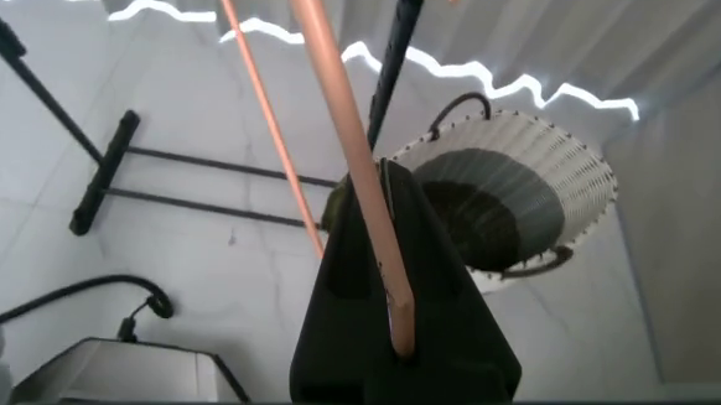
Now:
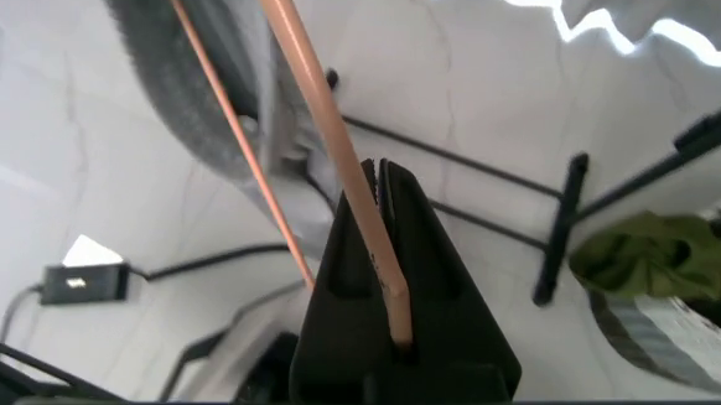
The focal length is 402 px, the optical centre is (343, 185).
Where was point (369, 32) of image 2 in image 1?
[167, 75]
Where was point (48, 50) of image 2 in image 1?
out of view
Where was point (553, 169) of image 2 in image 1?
[335, 166]
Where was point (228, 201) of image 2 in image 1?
[29, 250]
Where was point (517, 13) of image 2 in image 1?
[294, 49]
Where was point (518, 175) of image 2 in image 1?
[310, 177]
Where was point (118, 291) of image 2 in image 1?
out of view
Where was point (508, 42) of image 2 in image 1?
[290, 73]
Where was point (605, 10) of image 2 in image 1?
[361, 42]
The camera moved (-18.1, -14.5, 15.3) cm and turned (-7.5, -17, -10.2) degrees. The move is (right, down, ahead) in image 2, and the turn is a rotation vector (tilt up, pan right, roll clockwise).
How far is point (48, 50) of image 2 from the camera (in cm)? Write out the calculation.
Same point in image 1: out of view, so can't triangulate
Estimated depth ≈ 139.8 cm
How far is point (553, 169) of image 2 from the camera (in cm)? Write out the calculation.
Same point in image 1: (335, 166)
Lens distortion: small
Corrected for the turn = (335, 166) rotated by (7.5, 17, 10.2) degrees = (466, 121)
Parallax in x = 466 - 553 = -87 px
Pixels from centre = 466 - 343 = 123 px
Depth = (focal length × move right - pixels from centre × move ahead) / parallax = (402 × (-18.1) - 123 × 15.3) / (-87) = (-7276.2 - 1881.9) / (-87) = -9158.1 / (-87) = 105.3 cm
